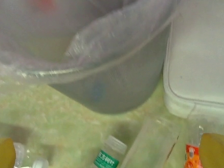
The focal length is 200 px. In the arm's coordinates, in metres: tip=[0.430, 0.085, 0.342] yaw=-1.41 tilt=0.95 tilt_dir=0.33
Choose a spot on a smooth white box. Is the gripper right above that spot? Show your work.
Smooth white box: at (214, 61)
Going straight down, the gripper lands at: (146, 167)
Gap right in the picture ≈ 0.138 m
Gap up in the picture ≈ 0.155 m
Picture right, in the arm's axes = (cos(yaw), sin(yaw)) = (cos(-1.41), sin(-1.41)) = (0.160, -0.987)
Picture up, in the arm's axes = (-sin(yaw), cos(yaw)) = (0.987, 0.160)
Move = gap right * picture right + gap up * picture up = 0.138 * (0.160, -0.987) + 0.155 * (0.987, 0.160) = (0.175, -0.111) m
Goal = tip + move = (0.430, 0.085) + (0.175, -0.111) = (0.605, -0.026) m
Distance to move = sqrt(0.175^2 + (-0.111)^2) = 0.207 m
Lined up (within 0.02 m)? 0.207 >= 0.02, so no
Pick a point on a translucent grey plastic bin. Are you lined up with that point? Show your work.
Translucent grey plastic bin: at (111, 85)
Going straight down, the gripper lands at: (146, 167)
Gap right in the picture ≈ -0.022 m
Gap up in the picture ≈ 0.086 m
Picture right, in the arm's axes = (cos(yaw), sin(yaw)) = (cos(-1.41), sin(-1.41)) = (0.160, -0.987)
Picture up, in the arm's axes = (-sin(yaw), cos(yaw)) = (0.987, 0.160)
Move = gap right * picture right + gap up * picture up = -0.022 * (0.160, -0.987) + 0.086 * (0.987, 0.160) = (0.081, 0.035) m
Goal = tip + move = (0.430, 0.085) + (0.081, 0.035) = (0.511, 0.120) m
Distance to move = sqrt(0.081^2 + 0.035^2) = 0.088 m
Lined up (within 0.02 m)? 0.088 >= 0.02, so no
